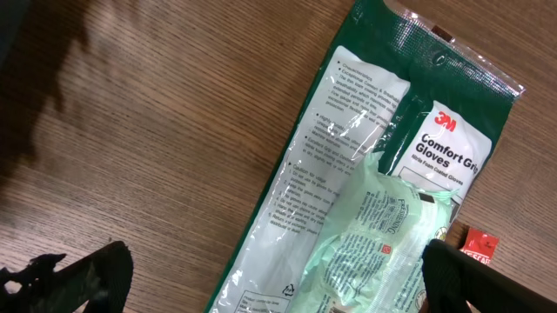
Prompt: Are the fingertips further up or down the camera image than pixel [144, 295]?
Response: Up.

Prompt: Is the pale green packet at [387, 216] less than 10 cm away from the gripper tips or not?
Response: Yes.

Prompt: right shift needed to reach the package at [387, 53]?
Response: Yes.

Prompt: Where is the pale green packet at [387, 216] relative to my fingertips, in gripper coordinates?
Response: Right by 5.8 cm, down by 2.3 cm, forward by 5.1 cm.

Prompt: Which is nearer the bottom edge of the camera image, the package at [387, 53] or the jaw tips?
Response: The jaw tips.

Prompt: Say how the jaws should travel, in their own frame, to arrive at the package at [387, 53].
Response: Right by 7.0 cm, up by 5.3 cm, forward by 12.0 cm.

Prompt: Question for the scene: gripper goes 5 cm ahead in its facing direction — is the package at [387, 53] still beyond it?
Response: Yes.

